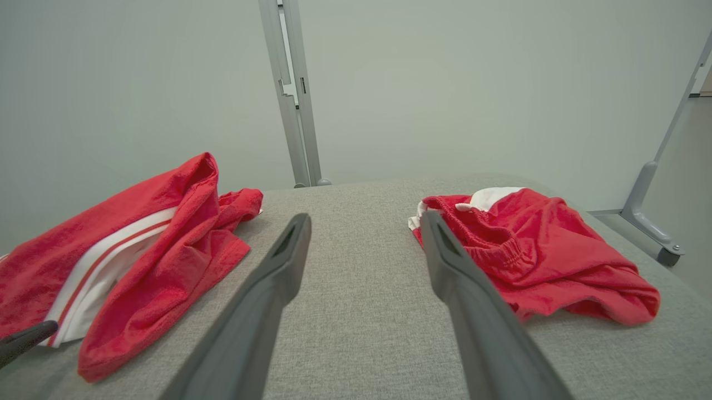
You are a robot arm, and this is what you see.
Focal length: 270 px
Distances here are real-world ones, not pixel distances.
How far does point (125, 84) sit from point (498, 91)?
887 millimeters
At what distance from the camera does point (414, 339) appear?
207 millimeters
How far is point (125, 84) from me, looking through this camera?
615 millimeters
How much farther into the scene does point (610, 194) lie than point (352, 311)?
583 millimeters
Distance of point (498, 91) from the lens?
664 millimeters
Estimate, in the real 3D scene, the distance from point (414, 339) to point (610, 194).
963 millimeters
